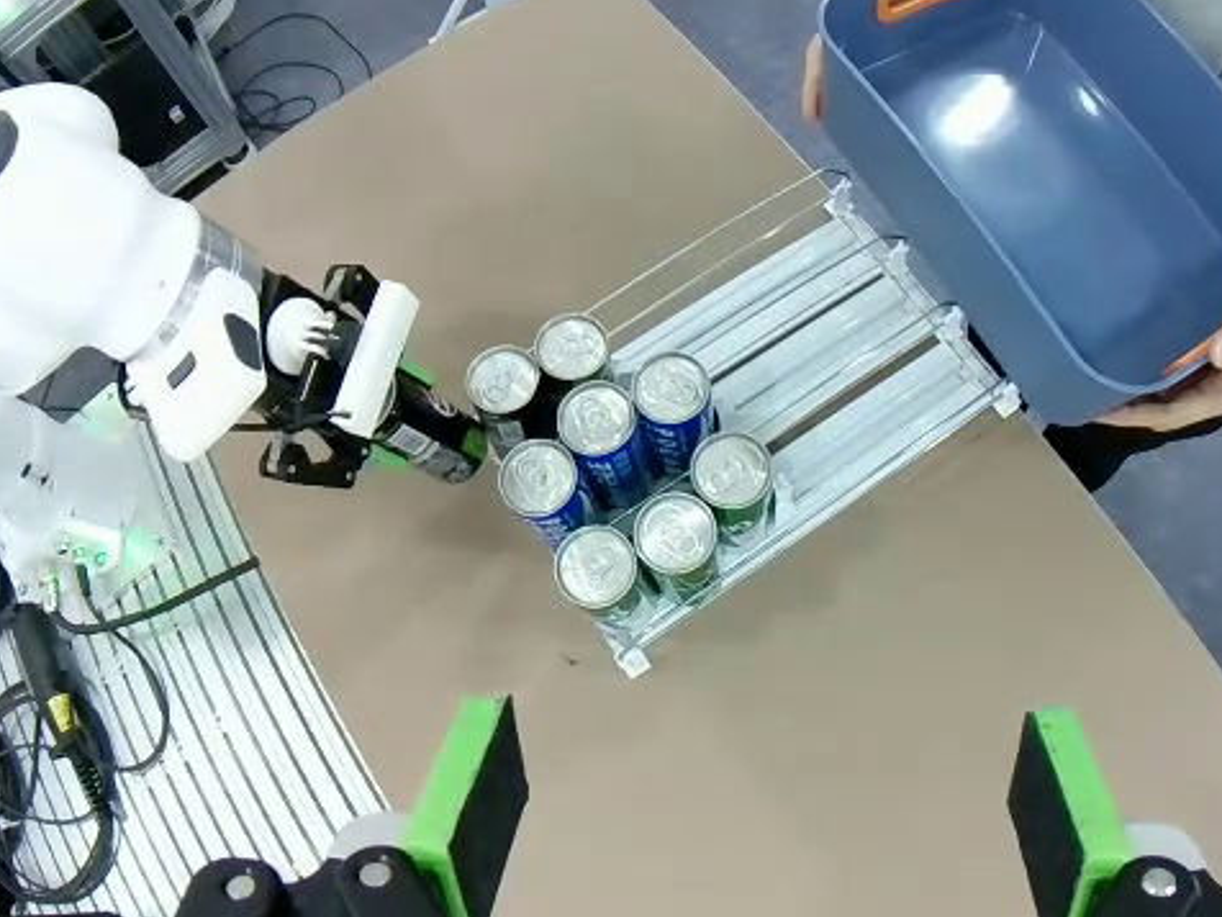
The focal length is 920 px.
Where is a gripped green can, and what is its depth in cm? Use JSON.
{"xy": [730, 463], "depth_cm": 57.9}
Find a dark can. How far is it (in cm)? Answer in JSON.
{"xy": [671, 381], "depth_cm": 59.8}
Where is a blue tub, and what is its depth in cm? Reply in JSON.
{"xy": [1094, 199], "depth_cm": 55.0}
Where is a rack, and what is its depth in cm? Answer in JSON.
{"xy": [833, 355], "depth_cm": 74.9}
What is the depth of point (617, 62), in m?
0.85
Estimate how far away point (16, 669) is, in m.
0.80
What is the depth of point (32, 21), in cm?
113.5
